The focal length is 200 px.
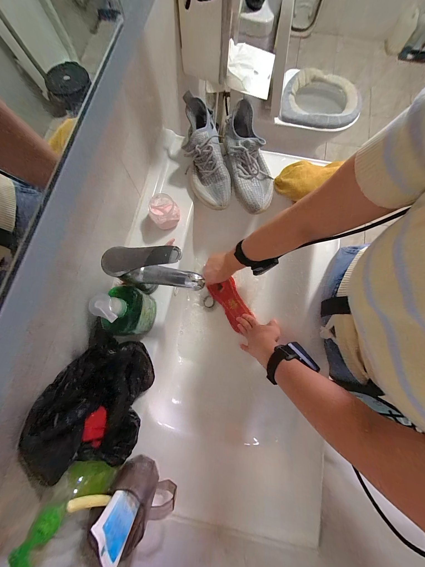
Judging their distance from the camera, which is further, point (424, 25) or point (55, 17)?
point (424, 25)

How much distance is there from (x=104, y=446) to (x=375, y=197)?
0.54 m

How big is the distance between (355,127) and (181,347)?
181.8 cm

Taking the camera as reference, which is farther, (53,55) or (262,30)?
(53,55)

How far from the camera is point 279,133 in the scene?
1130 mm

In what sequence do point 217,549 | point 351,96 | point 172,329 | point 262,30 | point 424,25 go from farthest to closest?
1. point 424,25
2. point 351,96
3. point 262,30
4. point 172,329
5. point 217,549

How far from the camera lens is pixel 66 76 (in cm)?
113.0

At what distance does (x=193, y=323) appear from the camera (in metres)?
0.55

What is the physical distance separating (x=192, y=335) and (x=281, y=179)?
1.478ft

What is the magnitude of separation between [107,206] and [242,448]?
53.6cm

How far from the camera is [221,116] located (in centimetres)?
125.2

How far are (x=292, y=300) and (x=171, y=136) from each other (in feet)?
1.71

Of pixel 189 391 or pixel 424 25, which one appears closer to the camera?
pixel 189 391

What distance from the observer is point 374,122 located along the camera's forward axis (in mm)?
1393

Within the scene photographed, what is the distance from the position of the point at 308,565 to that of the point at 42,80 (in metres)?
2.15

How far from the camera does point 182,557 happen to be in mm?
299

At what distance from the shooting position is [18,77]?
1.14 meters

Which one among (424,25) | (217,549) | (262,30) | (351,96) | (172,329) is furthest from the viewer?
(424,25)

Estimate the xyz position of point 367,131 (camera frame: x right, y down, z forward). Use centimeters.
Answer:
(108.5, -106.4, 141.8)

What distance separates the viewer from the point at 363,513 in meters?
0.39

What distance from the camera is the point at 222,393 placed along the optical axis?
0.46 meters

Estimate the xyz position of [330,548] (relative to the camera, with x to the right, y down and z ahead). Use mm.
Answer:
(200, 449, 344)

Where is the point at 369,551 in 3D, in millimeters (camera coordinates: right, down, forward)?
(265, 451, 341)
